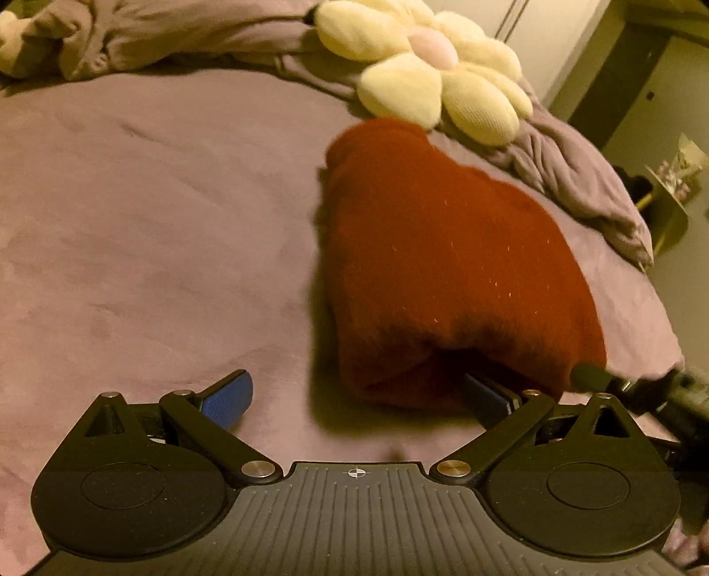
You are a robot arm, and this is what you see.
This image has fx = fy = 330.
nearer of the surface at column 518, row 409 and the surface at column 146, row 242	surface at column 518, row 409
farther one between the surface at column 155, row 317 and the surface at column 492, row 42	surface at column 492, row 42
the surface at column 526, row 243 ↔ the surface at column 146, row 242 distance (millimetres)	282
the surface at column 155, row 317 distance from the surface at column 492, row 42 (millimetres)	896
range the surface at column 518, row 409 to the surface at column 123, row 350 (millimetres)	201
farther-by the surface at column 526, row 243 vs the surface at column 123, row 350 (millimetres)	53
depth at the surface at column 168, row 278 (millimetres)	203
